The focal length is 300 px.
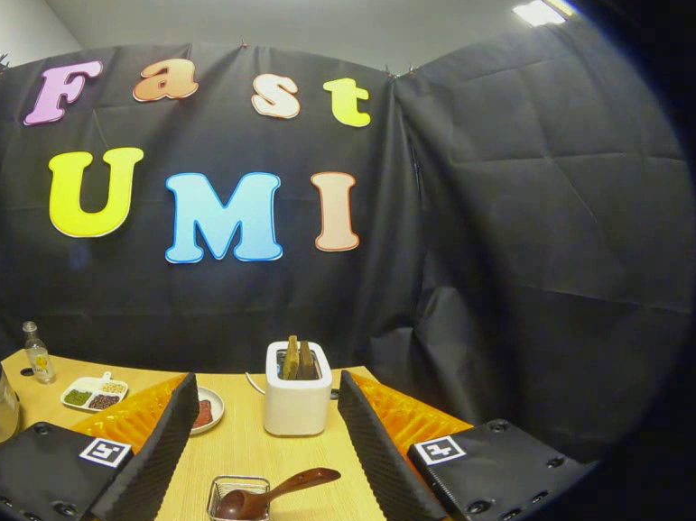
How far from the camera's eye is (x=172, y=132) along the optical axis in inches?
28.89

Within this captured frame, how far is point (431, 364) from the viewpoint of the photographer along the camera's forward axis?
0.901 m

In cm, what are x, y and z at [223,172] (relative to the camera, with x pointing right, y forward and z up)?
(-38.5, 82.8, 32.5)

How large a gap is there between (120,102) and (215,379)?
1.092 metres

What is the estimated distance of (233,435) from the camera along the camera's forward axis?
444 mm

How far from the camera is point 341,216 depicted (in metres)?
1.017

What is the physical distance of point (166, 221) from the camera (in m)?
0.746

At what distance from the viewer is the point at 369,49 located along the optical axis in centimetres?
121.6

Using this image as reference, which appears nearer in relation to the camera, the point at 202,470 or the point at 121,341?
the point at 202,470

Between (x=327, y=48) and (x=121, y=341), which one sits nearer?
(x=121, y=341)

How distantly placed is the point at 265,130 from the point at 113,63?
0.747 meters

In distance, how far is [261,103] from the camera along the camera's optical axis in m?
0.886

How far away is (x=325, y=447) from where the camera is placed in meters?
0.446

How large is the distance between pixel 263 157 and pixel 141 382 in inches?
34.72

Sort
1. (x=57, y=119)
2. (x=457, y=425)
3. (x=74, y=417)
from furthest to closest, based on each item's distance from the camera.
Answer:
(x=57, y=119) > (x=74, y=417) > (x=457, y=425)

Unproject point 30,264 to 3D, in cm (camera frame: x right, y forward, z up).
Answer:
(-96.7, 48.4, -2.2)

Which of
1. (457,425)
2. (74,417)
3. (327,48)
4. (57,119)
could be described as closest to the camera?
(457,425)

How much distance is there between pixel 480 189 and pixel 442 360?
24.39 inches

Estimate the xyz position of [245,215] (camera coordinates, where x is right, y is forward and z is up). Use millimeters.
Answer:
(-319, 861, 161)

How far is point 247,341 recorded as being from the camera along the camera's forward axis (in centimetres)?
88.4

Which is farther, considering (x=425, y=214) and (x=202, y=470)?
(x=425, y=214)

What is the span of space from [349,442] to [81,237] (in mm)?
960

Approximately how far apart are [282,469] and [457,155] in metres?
1.082
